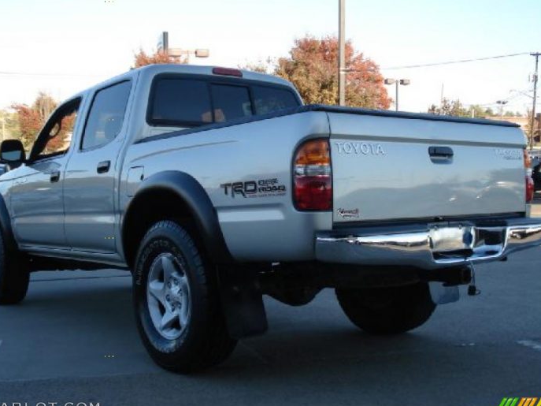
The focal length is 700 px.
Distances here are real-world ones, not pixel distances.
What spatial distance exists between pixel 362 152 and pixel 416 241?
1.87ft

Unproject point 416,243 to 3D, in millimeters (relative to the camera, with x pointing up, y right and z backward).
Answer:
(-219, 794, -3826)

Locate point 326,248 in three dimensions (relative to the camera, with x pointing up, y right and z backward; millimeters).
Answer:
(-236, 289, -3623)

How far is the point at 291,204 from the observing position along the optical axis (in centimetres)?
372

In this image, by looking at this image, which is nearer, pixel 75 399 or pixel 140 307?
pixel 75 399

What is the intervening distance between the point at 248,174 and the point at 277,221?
1.17 feet

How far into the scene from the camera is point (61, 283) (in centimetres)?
898

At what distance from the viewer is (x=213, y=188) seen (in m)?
4.22

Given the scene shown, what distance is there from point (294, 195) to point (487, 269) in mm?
6270

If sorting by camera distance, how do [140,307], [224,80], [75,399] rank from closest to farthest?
[75,399], [140,307], [224,80]

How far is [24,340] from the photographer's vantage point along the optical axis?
568 cm

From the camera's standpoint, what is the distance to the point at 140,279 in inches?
191

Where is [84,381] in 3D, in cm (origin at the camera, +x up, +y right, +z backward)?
(-114, -119, -448)

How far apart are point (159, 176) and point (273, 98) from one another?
6.42 ft

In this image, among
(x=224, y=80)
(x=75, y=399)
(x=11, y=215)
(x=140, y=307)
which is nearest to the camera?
(x=75, y=399)

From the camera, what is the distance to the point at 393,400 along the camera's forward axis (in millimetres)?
4080

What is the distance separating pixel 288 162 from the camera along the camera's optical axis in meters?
3.72

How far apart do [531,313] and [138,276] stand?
3726mm

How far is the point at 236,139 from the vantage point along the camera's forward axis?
409 centimetres

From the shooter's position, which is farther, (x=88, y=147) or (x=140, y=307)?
(x=88, y=147)

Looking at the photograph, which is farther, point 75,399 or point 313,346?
point 313,346

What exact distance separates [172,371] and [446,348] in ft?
6.87

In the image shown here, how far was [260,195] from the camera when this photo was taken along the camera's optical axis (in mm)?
3894
